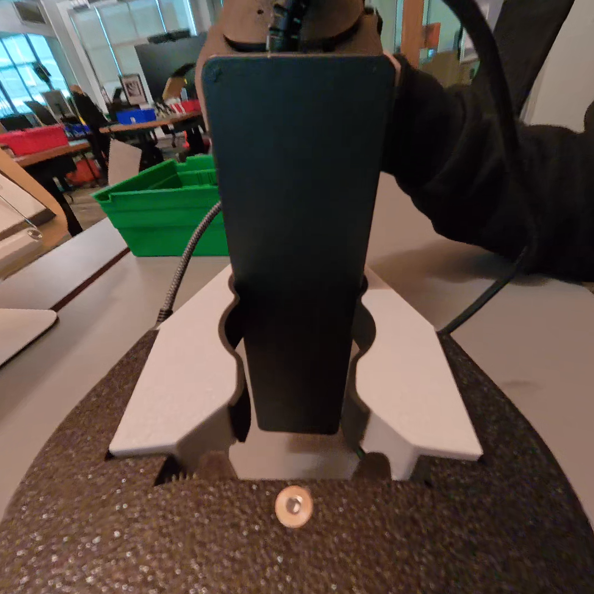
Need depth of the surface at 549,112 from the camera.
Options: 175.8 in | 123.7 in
123.7 in
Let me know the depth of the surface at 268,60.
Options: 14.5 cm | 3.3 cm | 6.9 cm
6.9 cm
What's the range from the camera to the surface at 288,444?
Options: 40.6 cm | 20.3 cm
20.3 cm
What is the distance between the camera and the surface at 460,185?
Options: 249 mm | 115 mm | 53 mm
249 mm
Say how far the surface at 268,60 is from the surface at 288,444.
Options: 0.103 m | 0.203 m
0.203 m
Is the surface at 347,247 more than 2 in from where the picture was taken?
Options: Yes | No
Yes
